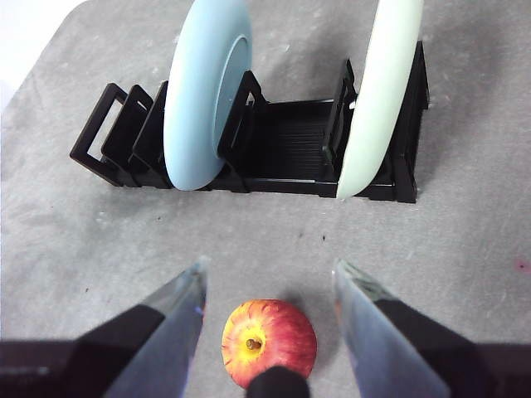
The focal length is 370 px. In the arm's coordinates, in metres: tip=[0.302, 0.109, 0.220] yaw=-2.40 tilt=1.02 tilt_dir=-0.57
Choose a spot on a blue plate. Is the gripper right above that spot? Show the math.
Blue plate: pixel (212, 57)
Going straight down, the gripper lands at: (369, 370)
Error right in the picture: about -0.065 m
Error up in the picture: about 0.197 m
Picture right, in the arm's axes = (cos(yaw), sin(yaw)) = (cos(-2.40), sin(-2.40)) = (-0.737, -0.675)
Picture up, in the arm's axes = (-sin(yaw), cos(yaw)) = (0.675, -0.737)
Move = error right * picture right + error up * picture up = -0.065 * (-0.737, -0.675) + 0.197 * (0.675, -0.737) = (0.181, -0.101) m
Target = tip + move = (0.302, 0.109) + (0.181, -0.101) = (0.483, 0.008) m
Length of the move = sqrt(0.181^2 + (-0.101)^2) = 0.207 m
Lined up (within 0.02 m)? 0.207 >= 0.02, so no
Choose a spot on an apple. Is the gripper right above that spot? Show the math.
Apple: pixel (268, 333)
Going straight down, the gripper lands at: (369, 370)
Error right in the picture: about -0.059 m
Error up in the picture: about 0.017 m
Picture right, in the arm's axes = (cos(yaw), sin(yaw)) = (cos(-2.40), sin(-2.40)) = (-0.737, -0.675)
Picture up, in the arm's axes = (-sin(yaw), cos(yaw)) = (0.675, -0.737)
Move = error right * picture right + error up * picture up = -0.059 * (-0.737, -0.675) + 0.017 * (0.675, -0.737) = (0.055, 0.027) m
Target = tip + move = (0.302, 0.109) + (0.055, 0.027) = (0.357, 0.136) m
Length of the move = sqrt(0.055^2 + 0.027^2) = 0.061 m
Lined up (within 0.02 m)? 0.061 >= 0.02, so no
